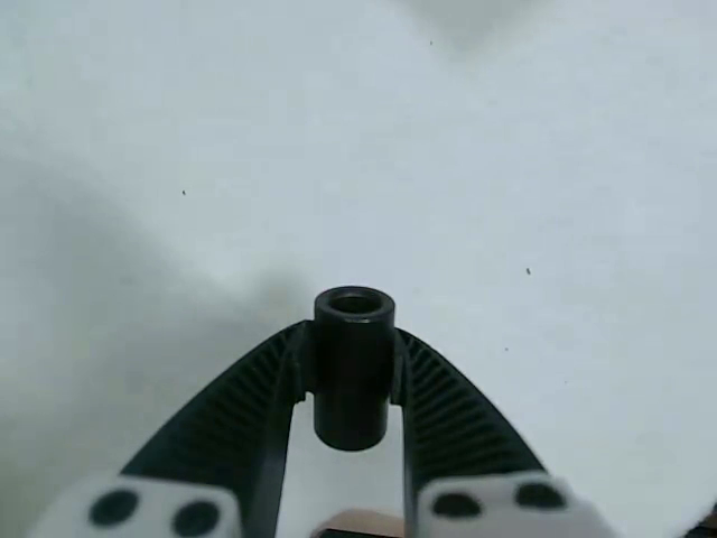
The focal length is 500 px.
Q1. What's the as-the-crow-flies distance from the sleeve at x=355, y=369 to the surface at x=427, y=71?
A1. 3.6 inches

Q2. What's the as-the-crow-flies distance from the surface at x=671, y=127 to the surface at x=387, y=200?
A2. 3.6 inches

Q3. What's the as-the-crow-flies distance from the surface at x=307, y=481 to the surface at x=569, y=511?
A3. 5.3 inches

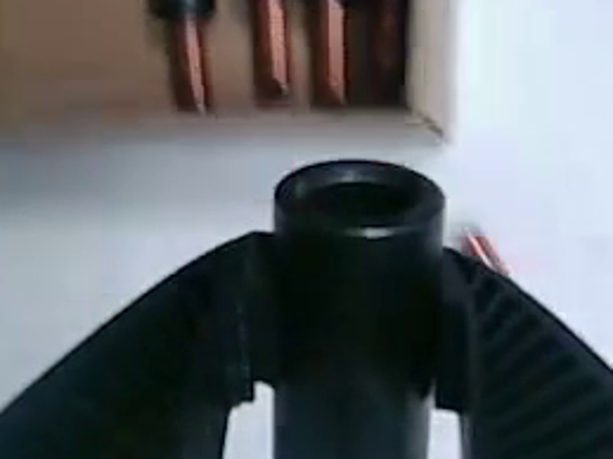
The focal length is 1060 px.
Q4. What's the as-the-crow-flies distance from the surface at x=53, y=126 to the upright black sleeve at x=356, y=384?
A4. 7.2 inches

Q5. What's the as-the-crow-flies distance from the surface at x=559, y=289 to the surface at x=31, y=176?
A5. 6.5 inches

Q6. What's the as-the-crow-flies distance from the surface at x=533, y=157 to the surface at x=344, y=377?
A6. 7.1 inches

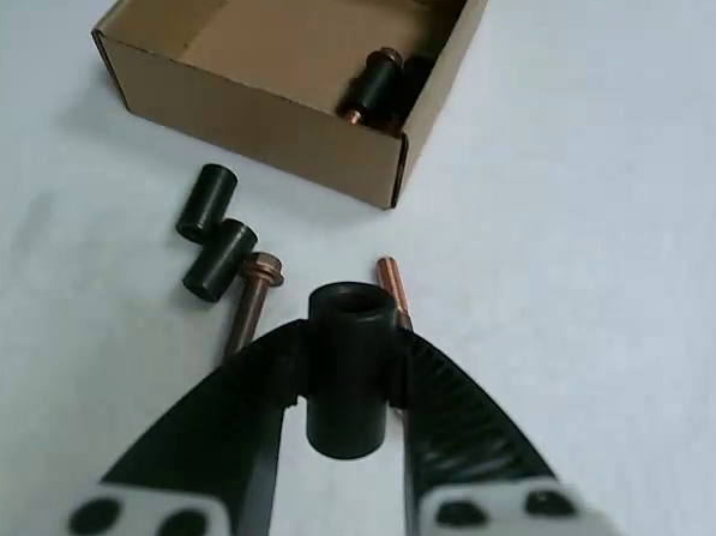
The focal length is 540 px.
Q7. What's the as-the-crow-flies distance from the surface at x=136, y=429 to the bolt at x=250, y=302?
A7. 2.6 inches

Q8. What's the as-the-crow-flies distance from the surface at x=178, y=263 to the black sleeve at x=350, y=392?
A8. 5.8 inches

Q9. What's the as-the-crow-flies distance from the surface at x=500, y=414 to the surface at x=54, y=110?
A9. 11.2 inches

